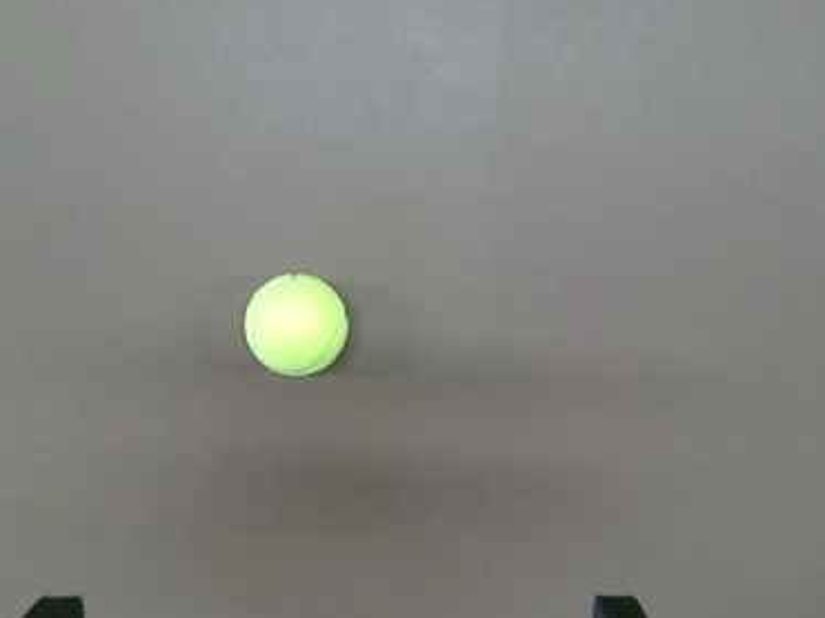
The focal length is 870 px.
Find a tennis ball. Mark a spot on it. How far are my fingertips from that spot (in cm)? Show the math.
Where the fingertips would meet: at (342, 611), depth ≈ 16.4 cm
Tennis ball: at (296, 321), depth ≈ 53.6 cm
Forward = object depth - fingertip depth = 53.6 - 16.4 = 37.2 cm
Right of the fingertips ≈ -5.1 cm
Down from the fingertips ≈ -4.0 cm
Total distance = √(forward² + right² + down²) = √(37.2² + (-5.1)² + (-4.0)²) = 37.8 cm
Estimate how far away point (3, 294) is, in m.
0.59
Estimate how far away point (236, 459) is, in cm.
59.8
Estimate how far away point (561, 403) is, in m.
0.59
